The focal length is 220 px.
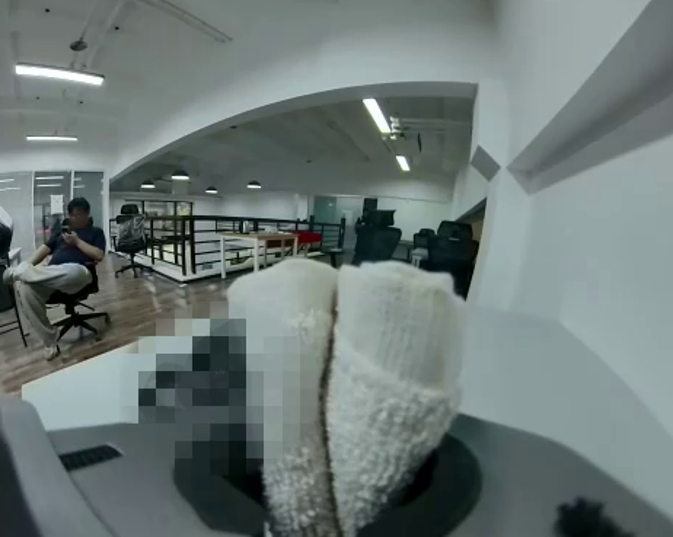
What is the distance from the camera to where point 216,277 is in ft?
11.422

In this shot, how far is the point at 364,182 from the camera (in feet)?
17.685

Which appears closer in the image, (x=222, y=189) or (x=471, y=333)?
(x=471, y=333)

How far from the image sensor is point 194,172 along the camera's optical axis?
4.713m

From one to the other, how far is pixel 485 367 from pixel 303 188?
5.541 metres

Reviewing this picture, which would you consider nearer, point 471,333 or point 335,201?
point 471,333

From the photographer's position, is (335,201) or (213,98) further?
(335,201)

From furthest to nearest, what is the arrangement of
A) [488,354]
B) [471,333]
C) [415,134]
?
1. [415,134]
2. [471,333]
3. [488,354]

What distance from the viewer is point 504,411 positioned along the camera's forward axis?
0.237 metres

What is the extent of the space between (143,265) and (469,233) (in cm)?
506.9

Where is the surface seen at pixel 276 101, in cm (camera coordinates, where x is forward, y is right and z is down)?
(180.7, -57.1, -162.0)

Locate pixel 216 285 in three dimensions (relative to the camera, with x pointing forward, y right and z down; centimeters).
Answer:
(304.8, -180.9, 24.8)

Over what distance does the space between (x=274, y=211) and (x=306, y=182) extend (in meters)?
1.140

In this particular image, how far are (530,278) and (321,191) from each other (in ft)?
16.668

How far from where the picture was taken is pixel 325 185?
17.683 feet

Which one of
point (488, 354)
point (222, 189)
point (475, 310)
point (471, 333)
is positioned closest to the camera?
point (488, 354)

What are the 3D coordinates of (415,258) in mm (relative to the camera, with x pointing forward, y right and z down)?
(2747, 1024, -138)

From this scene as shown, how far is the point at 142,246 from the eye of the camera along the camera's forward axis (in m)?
3.148

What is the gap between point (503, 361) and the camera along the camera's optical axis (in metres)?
0.368

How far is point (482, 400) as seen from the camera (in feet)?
0.859

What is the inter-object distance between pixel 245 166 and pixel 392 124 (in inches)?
140.82

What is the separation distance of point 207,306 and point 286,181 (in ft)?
12.948

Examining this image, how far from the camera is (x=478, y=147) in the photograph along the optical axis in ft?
3.899
